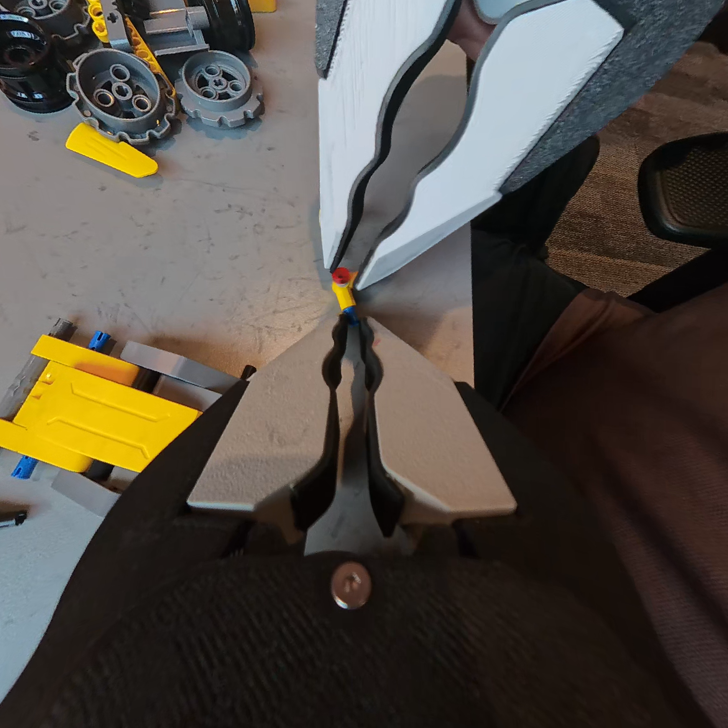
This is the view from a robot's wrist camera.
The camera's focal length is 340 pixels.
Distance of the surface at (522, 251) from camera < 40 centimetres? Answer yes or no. Yes.
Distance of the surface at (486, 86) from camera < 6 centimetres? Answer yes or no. No.
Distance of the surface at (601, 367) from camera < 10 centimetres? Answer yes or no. No.
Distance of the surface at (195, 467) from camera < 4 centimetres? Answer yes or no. No.
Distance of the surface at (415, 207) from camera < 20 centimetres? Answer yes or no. Yes.
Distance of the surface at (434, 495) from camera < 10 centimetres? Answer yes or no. Yes.
